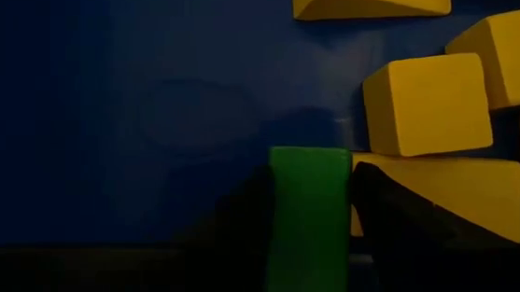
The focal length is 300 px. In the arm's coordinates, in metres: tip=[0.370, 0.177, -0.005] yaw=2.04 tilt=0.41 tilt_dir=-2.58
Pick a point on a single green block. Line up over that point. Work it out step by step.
Single green block: at (308, 213)
Going straight down, the gripper lands at: (319, 179)
Offset right in the picture ≈ -0.005 m
Offset up in the picture ≈ -0.009 m
Picture right, in the arm's axes = (cos(yaw), sin(yaw)) = (cos(2.04), sin(2.04)) = (-0.452, 0.892)
Picture up, in the arm's axes = (-sin(yaw), cos(yaw)) = (-0.892, -0.452)
Move = offset right * picture right + offset up * picture up = -0.005 * (-0.452, 0.892) + (-0.009) * (-0.892, -0.452) = (0.010, 0.000) m
Goal = tip + move = (0.370, 0.177) + (0.010, 0.000) = (0.380, 0.177) m
Distance to move = sqrt(0.010^2 + 0.000^2) = 0.010 m
Lined up before moving (within 0.02 m)? 0.010 < 0.02, so yes
